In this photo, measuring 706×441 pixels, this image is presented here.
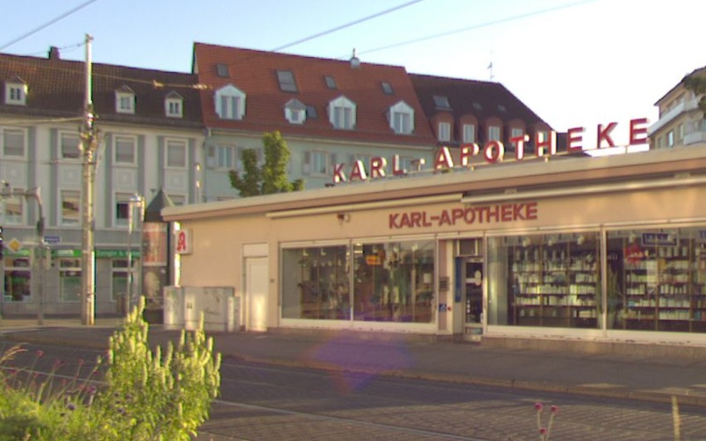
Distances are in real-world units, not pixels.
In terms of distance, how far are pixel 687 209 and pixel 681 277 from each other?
30.0 m

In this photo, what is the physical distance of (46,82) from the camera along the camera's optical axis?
189 ft

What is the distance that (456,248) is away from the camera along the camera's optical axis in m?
21.5

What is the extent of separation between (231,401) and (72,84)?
49.3 metres

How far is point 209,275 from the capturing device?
1154 inches

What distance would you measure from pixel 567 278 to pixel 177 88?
28.4 metres

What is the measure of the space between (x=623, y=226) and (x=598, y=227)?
617mm

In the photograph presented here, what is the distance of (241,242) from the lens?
27975mm

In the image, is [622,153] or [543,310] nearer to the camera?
[622,153]

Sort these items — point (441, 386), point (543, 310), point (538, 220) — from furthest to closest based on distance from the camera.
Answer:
point (543, 310), point (538, 220), point (441, 386)

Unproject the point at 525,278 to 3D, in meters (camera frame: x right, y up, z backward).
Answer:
(10.19, -3.29, -50.45)

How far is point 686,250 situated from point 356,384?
32.8 metres

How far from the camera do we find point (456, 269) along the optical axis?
21.5 meters

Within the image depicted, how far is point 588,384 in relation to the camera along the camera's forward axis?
13.1 metres

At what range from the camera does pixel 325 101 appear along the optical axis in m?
62.1

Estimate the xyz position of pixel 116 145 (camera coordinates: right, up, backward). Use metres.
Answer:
(-13.85, 4.25, -55.77)

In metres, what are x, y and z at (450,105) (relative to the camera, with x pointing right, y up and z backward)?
(7.41, 8.33, -65.78)

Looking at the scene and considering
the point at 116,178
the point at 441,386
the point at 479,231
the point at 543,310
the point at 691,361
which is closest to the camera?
the point at 441,386

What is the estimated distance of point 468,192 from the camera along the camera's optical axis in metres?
20.5

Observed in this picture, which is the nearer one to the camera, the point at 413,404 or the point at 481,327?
the point at 413,404

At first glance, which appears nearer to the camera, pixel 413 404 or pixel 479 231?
pixel 413 404

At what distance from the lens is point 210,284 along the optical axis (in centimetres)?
2930

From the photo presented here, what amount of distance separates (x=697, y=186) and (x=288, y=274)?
13.8 m
